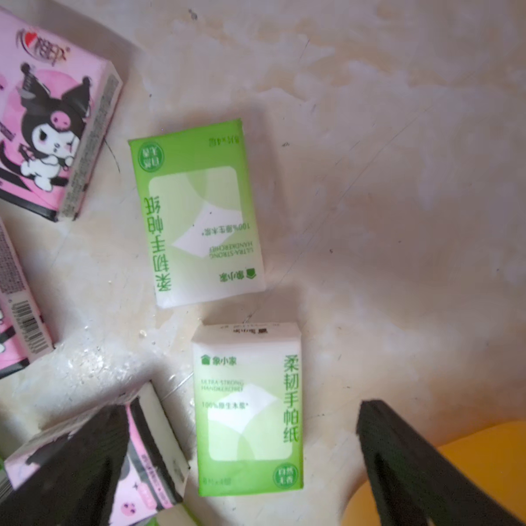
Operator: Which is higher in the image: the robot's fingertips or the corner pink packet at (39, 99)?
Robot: the corner pink packet at (39, 99)
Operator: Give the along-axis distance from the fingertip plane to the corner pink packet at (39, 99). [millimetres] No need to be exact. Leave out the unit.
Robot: 82
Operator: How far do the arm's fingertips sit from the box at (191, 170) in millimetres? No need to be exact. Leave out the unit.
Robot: 97
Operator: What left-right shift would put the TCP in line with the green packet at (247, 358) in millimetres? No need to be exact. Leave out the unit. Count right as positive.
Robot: +4
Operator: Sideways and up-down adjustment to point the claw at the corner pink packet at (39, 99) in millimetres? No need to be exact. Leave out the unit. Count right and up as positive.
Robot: [-88, +89]
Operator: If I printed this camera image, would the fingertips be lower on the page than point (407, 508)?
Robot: no
